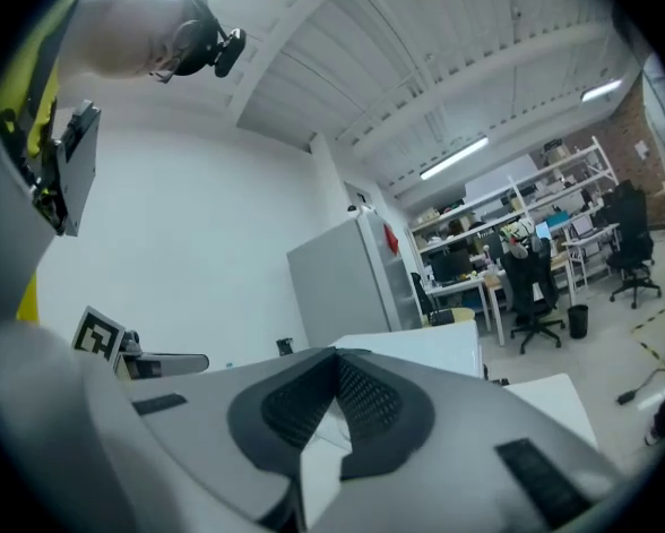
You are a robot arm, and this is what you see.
**Do you think pixel (x=260, y=337) or pixel (x=482, y=163) is closer to the camera?**
Pixel (x=260, y=337)

**I want to know how far pixel (x=199, y=324) is from the camera.**
0.66 m

**What's the extra depth of pixel (x=413, y=139) beyond pixel (x=258, y=164)?**
0.88 m

**Check which of pixel (x=364, y=140) and pixel (x=377, y=151) is farther from the camera.**
Pixel (x=377, y=151)

**What's the spatial distance between pixel (x=260, y=337) and pixel (x=199, y=324)?**
0.31 m

